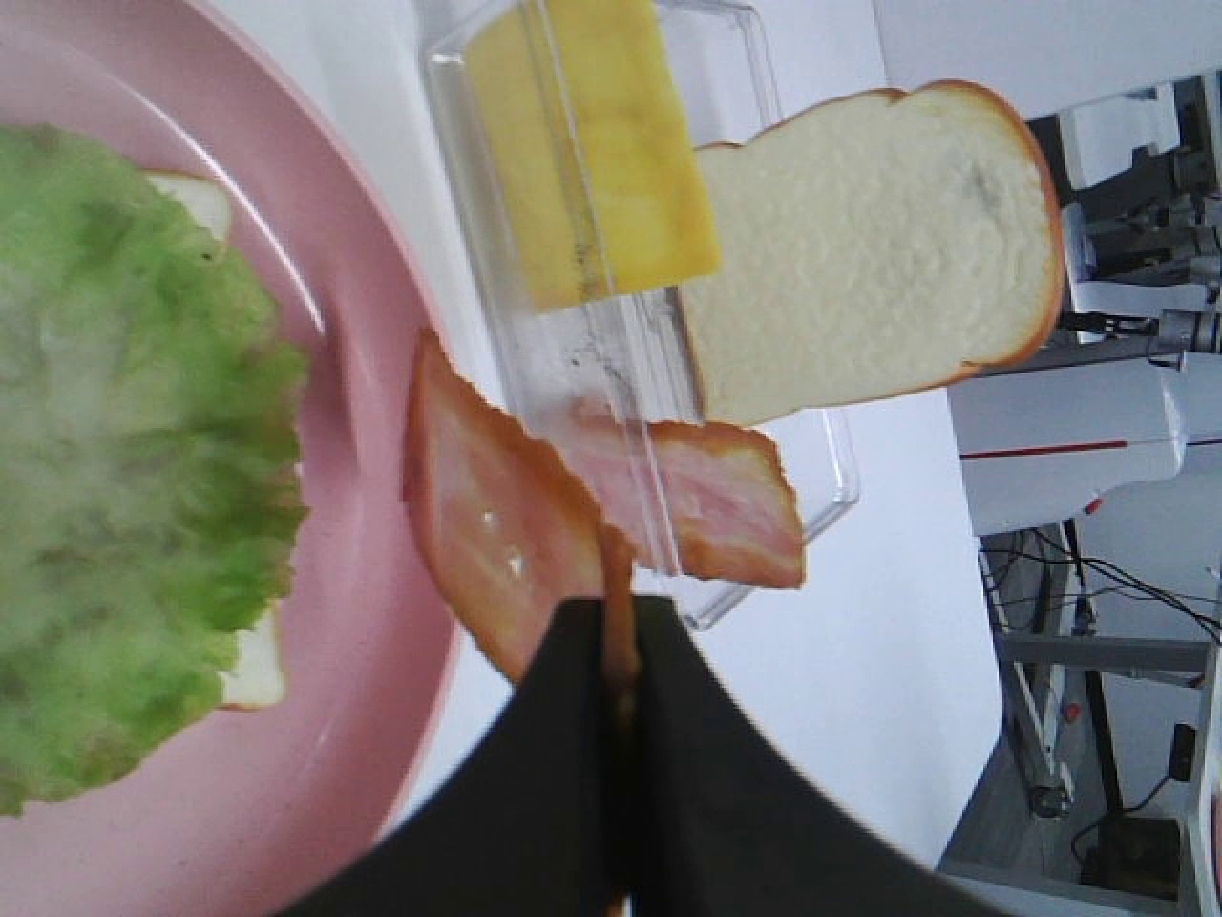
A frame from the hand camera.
Please determine how far apart the bread at (888, 228) and the plate at (252, 803) are. Use inches. Number only.
9.9
the bread at (888, 228), width
Use inches. Number only.
5.1
Which one is closer to the lens, the bread at (888, 228) or the plate, in this image?
plate
